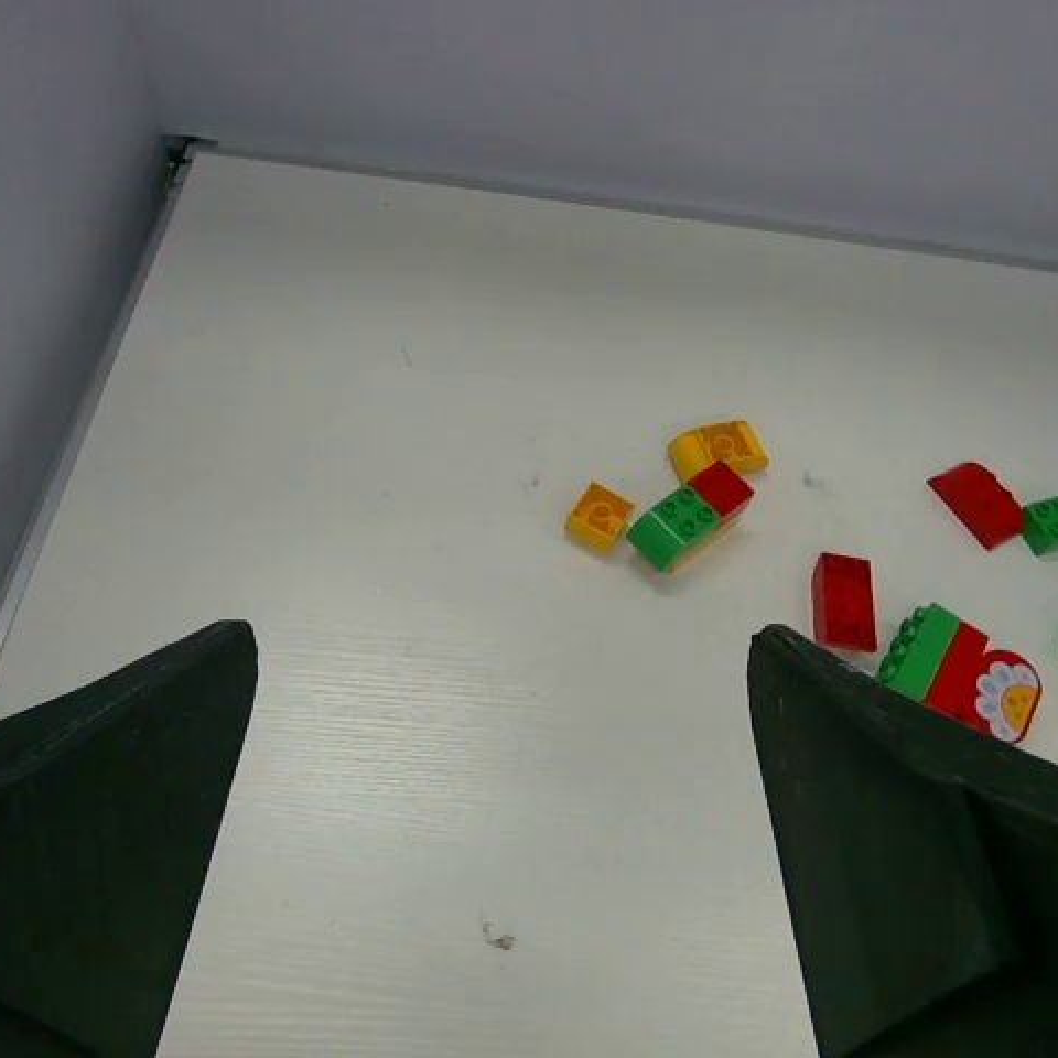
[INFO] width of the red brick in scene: 3.7 cm
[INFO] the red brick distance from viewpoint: 52.1 cm
